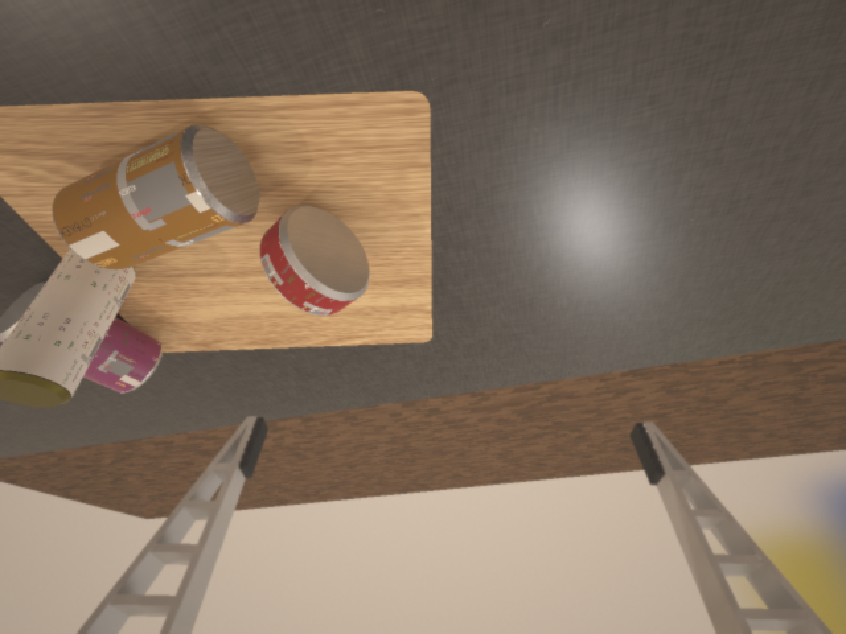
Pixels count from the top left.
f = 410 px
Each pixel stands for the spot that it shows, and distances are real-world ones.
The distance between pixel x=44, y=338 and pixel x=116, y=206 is 127mm.
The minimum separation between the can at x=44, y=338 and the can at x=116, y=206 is 48mm.
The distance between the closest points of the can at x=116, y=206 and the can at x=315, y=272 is 14mm.
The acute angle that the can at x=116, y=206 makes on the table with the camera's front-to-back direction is 70 degrees.
